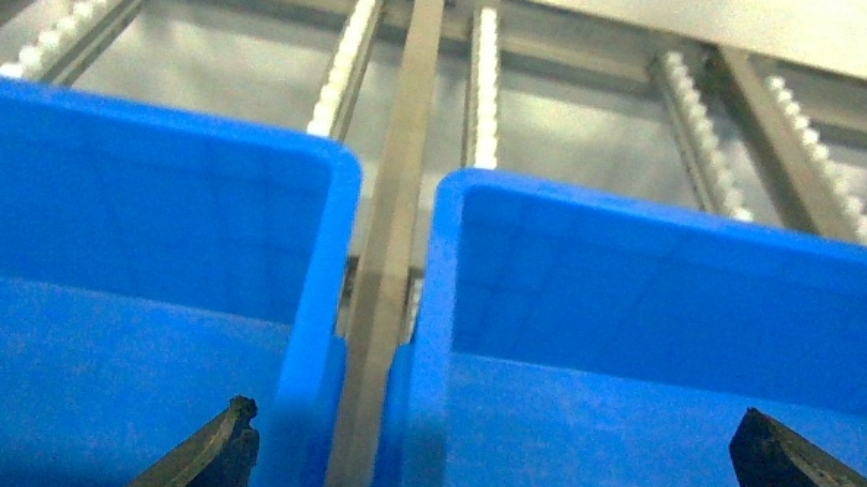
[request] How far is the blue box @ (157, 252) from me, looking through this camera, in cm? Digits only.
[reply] 35.8
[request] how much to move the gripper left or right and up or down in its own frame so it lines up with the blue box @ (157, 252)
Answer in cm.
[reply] 18.8 left, 8.7 down
